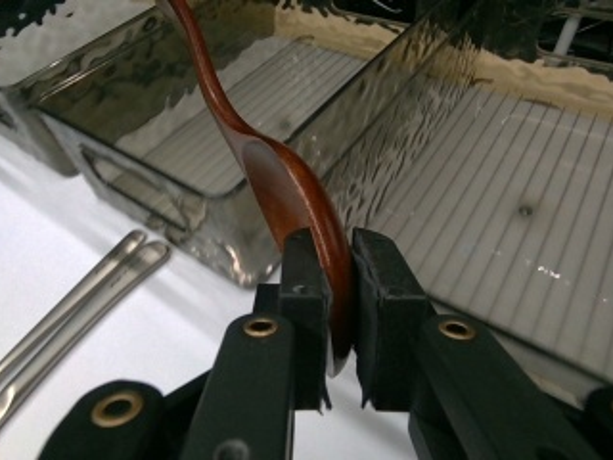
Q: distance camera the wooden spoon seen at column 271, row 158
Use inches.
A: Somewhere near 4.8in.
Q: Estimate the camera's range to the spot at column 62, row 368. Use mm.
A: Looks like 209mm.
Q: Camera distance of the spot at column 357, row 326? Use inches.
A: Depth: 3.4in.
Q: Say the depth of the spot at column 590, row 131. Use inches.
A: Approximately 11.4in.
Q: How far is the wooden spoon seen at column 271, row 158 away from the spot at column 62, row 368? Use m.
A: ~0.172m
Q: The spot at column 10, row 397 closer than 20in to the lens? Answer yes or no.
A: yes
